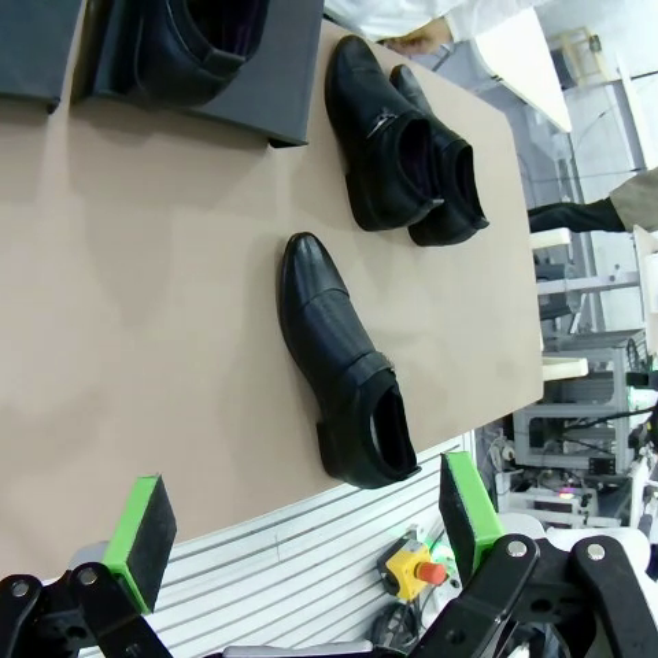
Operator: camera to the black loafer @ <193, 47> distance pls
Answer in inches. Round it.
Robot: ~11 inches.
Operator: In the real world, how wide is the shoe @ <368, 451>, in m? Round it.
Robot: ~0.08 metres.
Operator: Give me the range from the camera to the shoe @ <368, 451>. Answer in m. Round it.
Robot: ~0.47 metres.
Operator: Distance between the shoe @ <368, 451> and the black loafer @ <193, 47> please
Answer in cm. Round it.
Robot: ~38 centimetres.
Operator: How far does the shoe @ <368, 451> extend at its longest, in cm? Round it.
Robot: ~26 centimetres.
